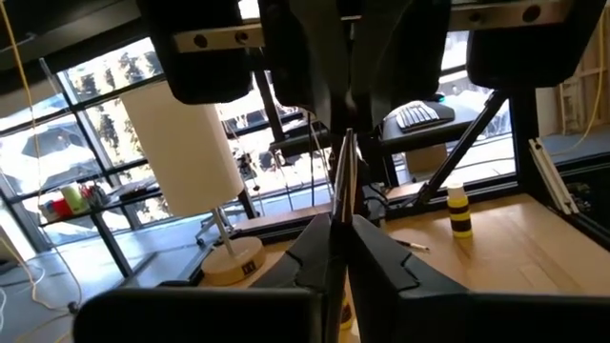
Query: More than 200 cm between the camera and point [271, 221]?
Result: No
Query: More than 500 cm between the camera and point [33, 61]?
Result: No
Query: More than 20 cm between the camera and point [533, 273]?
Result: Yes
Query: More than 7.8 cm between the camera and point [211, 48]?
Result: Yes
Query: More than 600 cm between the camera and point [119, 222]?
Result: No
